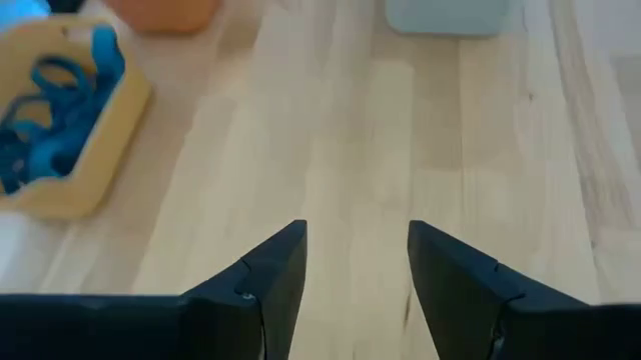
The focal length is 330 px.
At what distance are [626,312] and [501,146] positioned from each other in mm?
292

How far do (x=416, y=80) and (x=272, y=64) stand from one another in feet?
0.53

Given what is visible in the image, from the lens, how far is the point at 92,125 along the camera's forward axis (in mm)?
333

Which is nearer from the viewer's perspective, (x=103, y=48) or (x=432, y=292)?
(x=432, y=292)

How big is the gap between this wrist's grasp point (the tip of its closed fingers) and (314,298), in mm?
172

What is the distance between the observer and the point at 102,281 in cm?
29.3

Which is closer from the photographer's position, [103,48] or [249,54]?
[103,48]

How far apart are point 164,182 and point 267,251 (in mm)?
286

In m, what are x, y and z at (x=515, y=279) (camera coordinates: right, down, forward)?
(0.041, 0.020, 0.068)

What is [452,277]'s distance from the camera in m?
0.07

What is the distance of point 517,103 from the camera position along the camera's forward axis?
1.020 feet

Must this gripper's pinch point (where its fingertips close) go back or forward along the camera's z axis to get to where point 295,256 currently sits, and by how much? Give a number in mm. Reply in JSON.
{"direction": "back", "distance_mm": 18}

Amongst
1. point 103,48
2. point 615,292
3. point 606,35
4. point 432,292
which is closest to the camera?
point 432,292

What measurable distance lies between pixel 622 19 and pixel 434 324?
42.8 cm

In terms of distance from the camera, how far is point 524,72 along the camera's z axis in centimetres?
32.4

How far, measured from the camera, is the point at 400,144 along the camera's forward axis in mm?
310

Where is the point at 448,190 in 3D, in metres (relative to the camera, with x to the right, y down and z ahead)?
(0.110, 0.006, 0.285)

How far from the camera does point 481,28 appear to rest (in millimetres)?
333

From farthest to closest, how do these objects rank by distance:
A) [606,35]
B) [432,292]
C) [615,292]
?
[606,35], [615,292], [432,292]

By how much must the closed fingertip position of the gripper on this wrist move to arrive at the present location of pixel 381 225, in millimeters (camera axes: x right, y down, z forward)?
(40, 17, 171)

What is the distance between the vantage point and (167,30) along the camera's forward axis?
16.07 inches

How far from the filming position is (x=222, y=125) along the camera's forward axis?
0.35m

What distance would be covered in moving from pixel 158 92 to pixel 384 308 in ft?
1.11

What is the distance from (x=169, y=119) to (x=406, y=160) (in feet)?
0.85

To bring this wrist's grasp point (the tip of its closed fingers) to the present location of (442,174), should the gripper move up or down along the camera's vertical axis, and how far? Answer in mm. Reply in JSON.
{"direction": "up", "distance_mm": 27}

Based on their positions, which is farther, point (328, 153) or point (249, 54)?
point (249, 54)

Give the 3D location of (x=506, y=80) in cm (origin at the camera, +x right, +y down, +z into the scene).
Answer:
(18.3, -10.3, 32.3)
